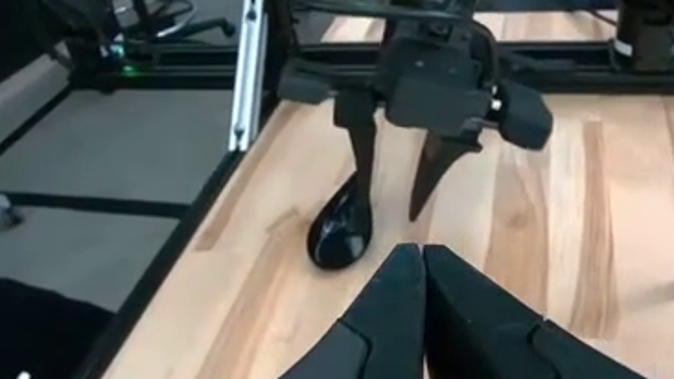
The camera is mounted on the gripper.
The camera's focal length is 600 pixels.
1. Find the true width of the black teardrop plate.
(A) 5.9 centimetres (B) 3.1 centimetres (C) 21.3 centimetres (D) 11.2 centimetres
A
